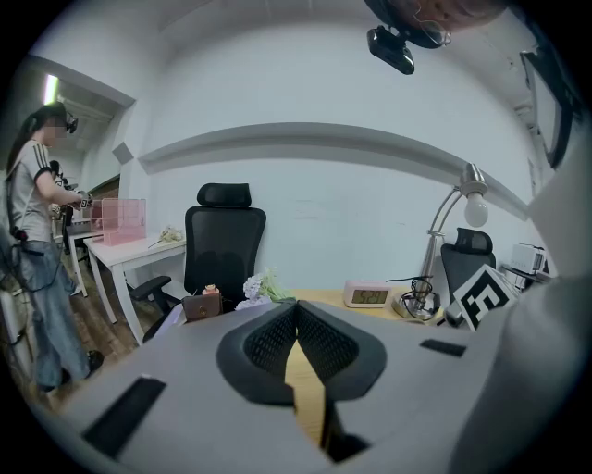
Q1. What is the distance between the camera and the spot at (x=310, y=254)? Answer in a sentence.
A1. The scene depth at the spot at (x=310, y=254) is 33.8 inches.

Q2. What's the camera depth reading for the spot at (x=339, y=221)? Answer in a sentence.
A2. The distance from the camera to the spot at (x=339, y=221) comes out to 31.8 inches.

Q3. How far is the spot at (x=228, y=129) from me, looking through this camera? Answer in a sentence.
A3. From the lens, the spot at (x=228, y=129) is about 26.0 inches away.

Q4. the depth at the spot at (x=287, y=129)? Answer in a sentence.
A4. In this image, the depth of the spot at (x=287, y=129) is roughly 26.8 inches.

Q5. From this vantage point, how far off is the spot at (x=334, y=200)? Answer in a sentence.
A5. Seen from the camera, the spot at (x=334, y=200) lies at a depth of 31.3 inches.

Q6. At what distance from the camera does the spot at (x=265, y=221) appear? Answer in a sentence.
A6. From the viewpoint of this photo, the spot at (x=265, y=221) is 31.9 inches away.

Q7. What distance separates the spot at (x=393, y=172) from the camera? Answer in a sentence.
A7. Relative to the camera, the spot at (x=393, y=172) sits at a depth of 28.2 inches.

